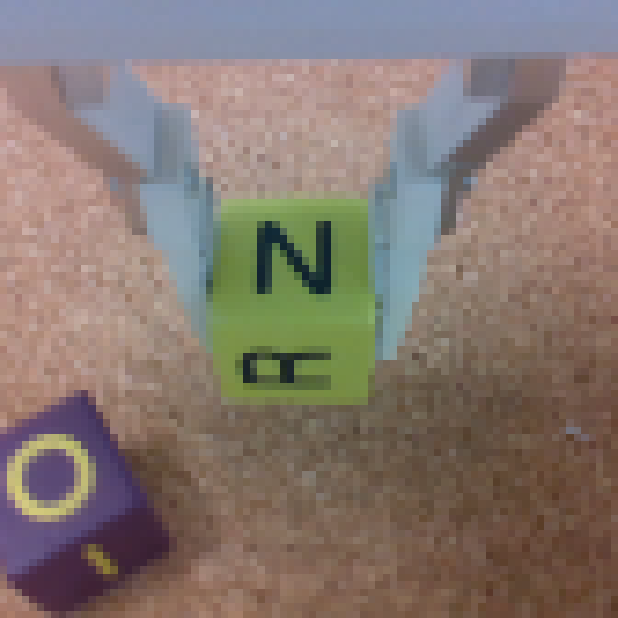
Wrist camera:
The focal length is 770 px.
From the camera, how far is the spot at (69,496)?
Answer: 7.0 in.
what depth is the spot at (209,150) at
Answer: 11.2 in.
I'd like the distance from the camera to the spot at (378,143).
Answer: 11.2 in.
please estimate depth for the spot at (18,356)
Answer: 9.4 in.
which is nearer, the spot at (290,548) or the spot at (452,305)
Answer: The spot at (290,548).
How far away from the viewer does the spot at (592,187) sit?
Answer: 10.5 in.
